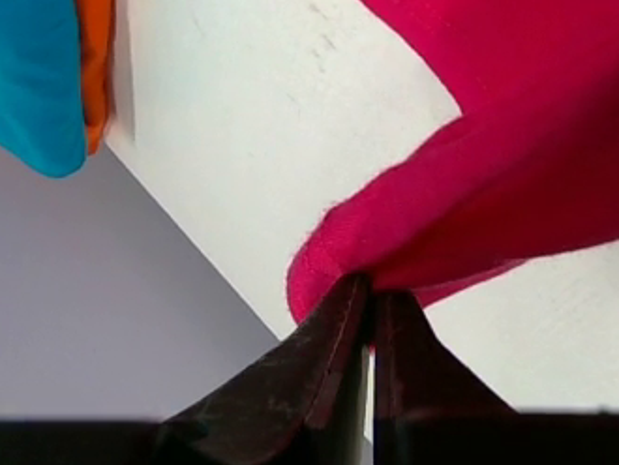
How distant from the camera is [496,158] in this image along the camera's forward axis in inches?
5.91

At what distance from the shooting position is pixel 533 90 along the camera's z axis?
15.2 centimetres

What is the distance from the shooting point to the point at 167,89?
33.5 centimetres

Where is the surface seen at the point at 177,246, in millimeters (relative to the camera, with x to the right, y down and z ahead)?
(-85, 9, 495)

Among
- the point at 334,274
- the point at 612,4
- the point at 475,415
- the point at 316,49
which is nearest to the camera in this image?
the point at 475,415

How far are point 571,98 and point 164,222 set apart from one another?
0.38 meters

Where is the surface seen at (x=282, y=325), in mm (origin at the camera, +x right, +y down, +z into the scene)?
(-14, 50, 407)

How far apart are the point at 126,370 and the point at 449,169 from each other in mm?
353

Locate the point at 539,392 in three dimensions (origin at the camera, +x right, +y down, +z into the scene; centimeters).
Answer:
(7.8, 5.4, 24.2)

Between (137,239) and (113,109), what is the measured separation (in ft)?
0.36

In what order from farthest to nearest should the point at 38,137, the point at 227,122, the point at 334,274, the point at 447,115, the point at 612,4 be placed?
1. the point at 38,137
2. the point at 227,122
3. the point at 447,115
4. the point at 334,274
5. the point at 612,4

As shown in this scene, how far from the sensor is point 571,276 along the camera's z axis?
0.633 ft

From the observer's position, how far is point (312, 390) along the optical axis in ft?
0.28

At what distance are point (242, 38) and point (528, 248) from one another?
138 millimetres

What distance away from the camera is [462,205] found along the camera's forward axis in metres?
0.15

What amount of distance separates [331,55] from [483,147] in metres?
0.08

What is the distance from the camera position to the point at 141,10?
306 millimetres

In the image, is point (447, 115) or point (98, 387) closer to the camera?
point (447, 115)

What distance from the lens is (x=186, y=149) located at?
0.36m

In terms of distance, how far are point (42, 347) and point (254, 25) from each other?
29.0cm

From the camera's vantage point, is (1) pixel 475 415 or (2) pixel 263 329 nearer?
(1) pixel 475 415

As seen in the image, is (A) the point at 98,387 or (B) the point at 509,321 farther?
(A) the point at 98,387

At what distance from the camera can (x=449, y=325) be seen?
262mm
